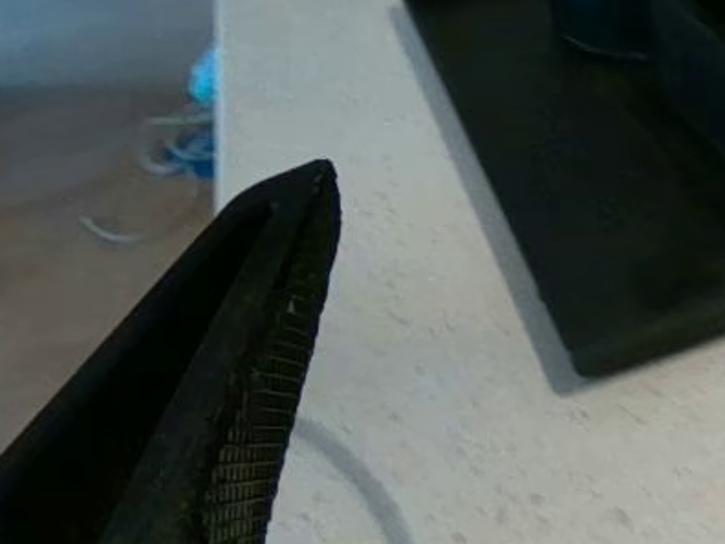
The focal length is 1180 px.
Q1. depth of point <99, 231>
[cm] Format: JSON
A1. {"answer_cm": 227.3}

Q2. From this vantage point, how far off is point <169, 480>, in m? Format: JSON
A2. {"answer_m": 0.086}

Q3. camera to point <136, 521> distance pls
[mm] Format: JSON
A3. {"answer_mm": 83}

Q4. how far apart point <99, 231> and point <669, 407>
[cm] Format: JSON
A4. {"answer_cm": 197.0}

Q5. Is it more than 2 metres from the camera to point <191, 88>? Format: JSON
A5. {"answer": true}

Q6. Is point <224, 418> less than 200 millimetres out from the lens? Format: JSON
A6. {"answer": true}

